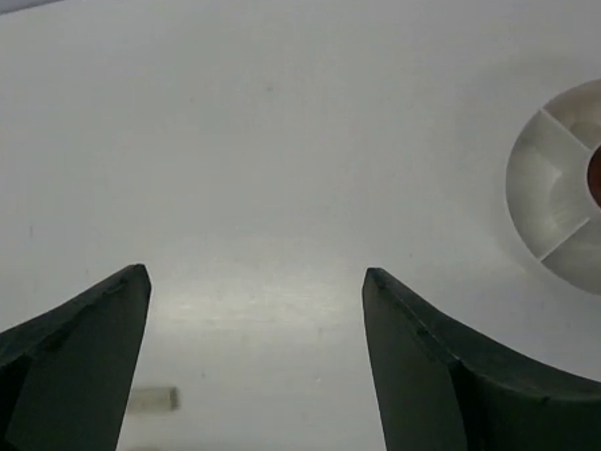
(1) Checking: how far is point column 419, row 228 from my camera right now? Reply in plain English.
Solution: The distance from the camera to point column 419, row 228 comes out to 454 millimetres.
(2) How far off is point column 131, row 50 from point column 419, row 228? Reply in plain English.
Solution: The distance of point column 419, row 228 from point column 131, row 50 is about 348 millimetres.
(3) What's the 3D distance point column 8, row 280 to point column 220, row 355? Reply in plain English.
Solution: The distance separating point column 8, row 280 and point column 220, row 355 is roughly 254 millimetres.
